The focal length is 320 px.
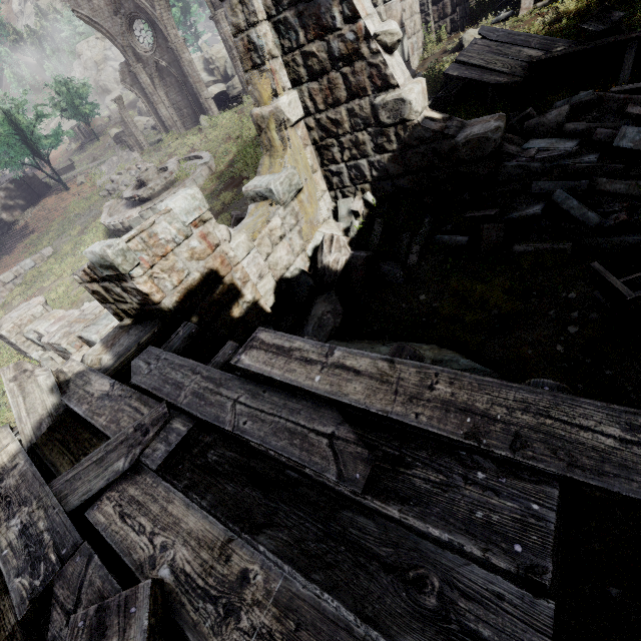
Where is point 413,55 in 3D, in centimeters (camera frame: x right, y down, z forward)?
(320, -914, 1105)

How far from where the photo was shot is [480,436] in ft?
4.79

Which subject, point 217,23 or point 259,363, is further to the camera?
point 217,23

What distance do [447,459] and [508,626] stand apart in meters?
0.56

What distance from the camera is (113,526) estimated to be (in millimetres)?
1814

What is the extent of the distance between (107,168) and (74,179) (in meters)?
6.95

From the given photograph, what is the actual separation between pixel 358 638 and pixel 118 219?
1672cm

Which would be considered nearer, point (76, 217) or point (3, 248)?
point (76, 217)

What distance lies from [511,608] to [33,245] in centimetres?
2945

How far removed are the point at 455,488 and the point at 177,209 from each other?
369 cm

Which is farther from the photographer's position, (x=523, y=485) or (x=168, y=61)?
(x=168, y=61)

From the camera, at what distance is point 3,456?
8.86 feet

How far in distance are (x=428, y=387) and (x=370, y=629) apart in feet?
3.34

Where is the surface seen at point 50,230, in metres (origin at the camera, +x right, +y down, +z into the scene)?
(-18.90, -6.28, 22.44)

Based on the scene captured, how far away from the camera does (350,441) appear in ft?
5.54

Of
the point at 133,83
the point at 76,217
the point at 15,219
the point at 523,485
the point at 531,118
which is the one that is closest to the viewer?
the point at 523,485

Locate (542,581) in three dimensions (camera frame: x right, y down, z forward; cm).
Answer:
(75, 88, 108)

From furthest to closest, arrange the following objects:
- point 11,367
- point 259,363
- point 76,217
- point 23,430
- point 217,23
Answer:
point 76,217 → point 217,23 → point 11,367 → point 23,430 → point 259,363

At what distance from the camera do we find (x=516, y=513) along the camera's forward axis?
1239 mm

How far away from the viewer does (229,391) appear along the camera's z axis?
2287mm

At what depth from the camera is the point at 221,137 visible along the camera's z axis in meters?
18.2

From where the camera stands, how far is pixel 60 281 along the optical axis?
15.0 meters

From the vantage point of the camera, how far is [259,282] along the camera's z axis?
5.02 m
